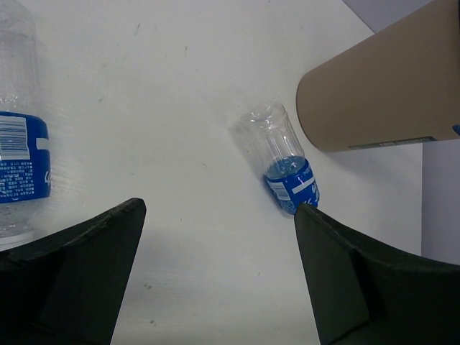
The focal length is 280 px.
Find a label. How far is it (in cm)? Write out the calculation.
Location: (24, 149)
Opposite edges: (25, 115), (25, 200)
Apparent span = 200 − 115 = 85 px
Real span ≈ 6.6 cm
Distance = focal length × real span / apparent span = 280 × 6.6 / 85 = 21.7 cm
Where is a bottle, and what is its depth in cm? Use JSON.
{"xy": [284, 168], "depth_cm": 38.3}
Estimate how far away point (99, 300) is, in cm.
10.1
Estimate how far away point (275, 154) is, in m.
0.374
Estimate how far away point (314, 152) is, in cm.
50.5
